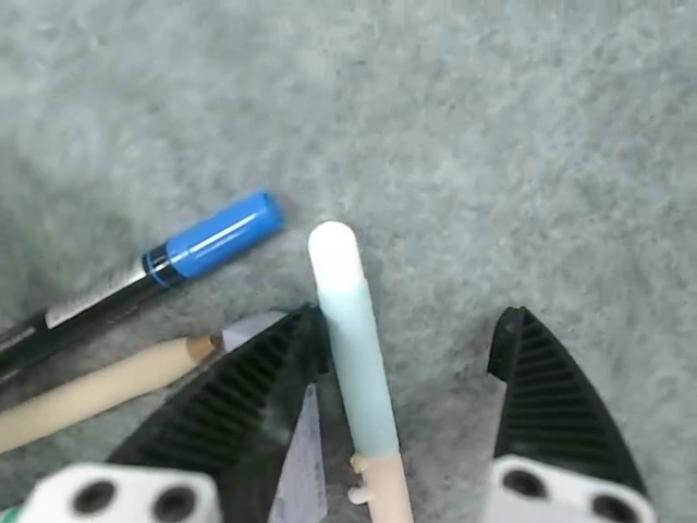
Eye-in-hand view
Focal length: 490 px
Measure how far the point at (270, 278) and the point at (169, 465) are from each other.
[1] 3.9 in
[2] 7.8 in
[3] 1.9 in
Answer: 3
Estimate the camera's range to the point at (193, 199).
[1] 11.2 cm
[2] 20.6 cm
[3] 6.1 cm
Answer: 1
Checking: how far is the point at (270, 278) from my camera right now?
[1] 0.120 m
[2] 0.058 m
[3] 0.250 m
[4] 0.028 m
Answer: 1
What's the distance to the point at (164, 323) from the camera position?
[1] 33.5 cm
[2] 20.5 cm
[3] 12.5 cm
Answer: 3
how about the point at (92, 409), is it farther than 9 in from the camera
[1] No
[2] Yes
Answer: 1
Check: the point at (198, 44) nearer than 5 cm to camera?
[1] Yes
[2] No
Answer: 2
